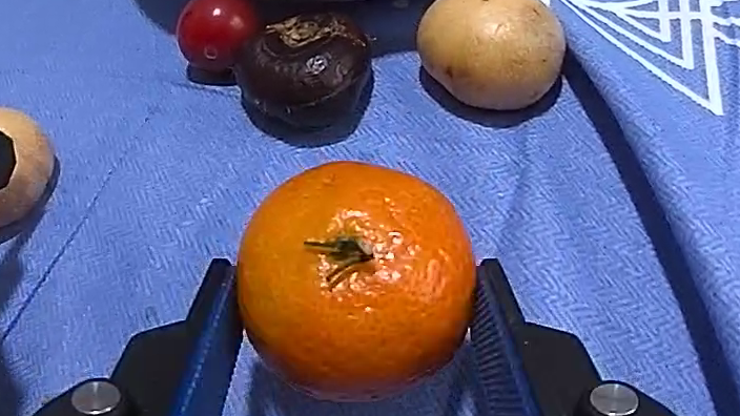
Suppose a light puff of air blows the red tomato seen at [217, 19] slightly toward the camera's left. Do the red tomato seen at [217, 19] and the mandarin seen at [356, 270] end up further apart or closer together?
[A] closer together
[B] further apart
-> [B]
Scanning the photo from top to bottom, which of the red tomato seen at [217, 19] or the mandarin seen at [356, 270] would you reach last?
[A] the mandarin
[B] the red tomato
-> [A]
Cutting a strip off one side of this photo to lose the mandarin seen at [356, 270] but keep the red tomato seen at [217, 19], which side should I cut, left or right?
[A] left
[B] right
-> [B]
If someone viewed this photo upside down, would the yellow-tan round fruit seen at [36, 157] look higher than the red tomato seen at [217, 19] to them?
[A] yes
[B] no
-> [A]
